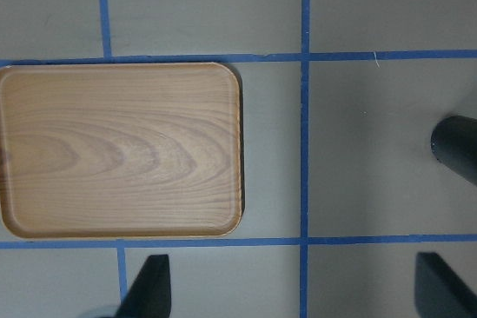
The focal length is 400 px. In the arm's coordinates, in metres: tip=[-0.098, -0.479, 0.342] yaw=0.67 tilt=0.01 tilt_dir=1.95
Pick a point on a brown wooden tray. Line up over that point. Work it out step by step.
Brown wooden tray: at (112, 151)
Where the gripper would land: (269, 136)
Gap right in the image: about -0.200 m
Gap up in the image: about -0.014 m
Image right, in the arm's axes = (cos(yaw), sin(yaw)) = (cos(0.67), sin(0.67)) = (0.784, 0.621)
Image up, in the arm's axes = (-sin(yaw), cos(yaw)) = (-0.621, 0.784)
Move = gap right * image right + gap up * image up = -0.200 * (0.784, 0.621) + (-0.014) * (-0.621, 0.784) = (-0.148, -0.135) m
New position = tip + move = (-0.098, -0.479) + (-0.148, -0.135) = (-0.246, -0.614) m
Distance to move = sqrt((-0.148)^2 + (-0.135)^2) = 0.200 m
Lined up already (within 0.02 m)? 0.200 >= 0.02, so no
